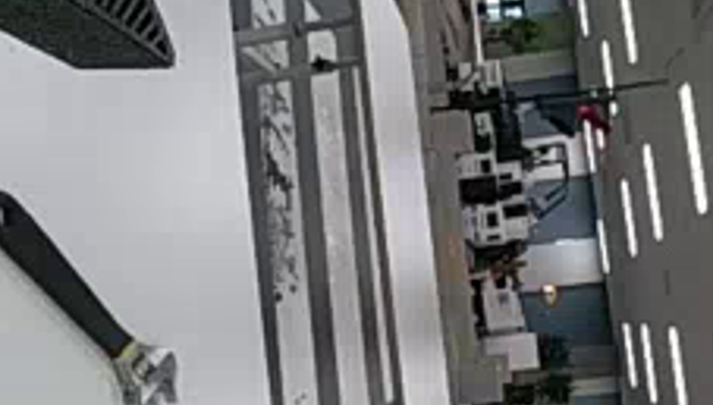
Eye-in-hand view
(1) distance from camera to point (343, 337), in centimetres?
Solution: 348.5 cm
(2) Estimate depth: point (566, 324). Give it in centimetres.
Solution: 1081.5 cm
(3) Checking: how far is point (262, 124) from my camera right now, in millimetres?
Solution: 2871 mm
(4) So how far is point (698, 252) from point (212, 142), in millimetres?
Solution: 7008 mm
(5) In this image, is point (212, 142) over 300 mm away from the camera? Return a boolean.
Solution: true
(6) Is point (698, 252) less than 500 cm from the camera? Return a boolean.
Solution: false
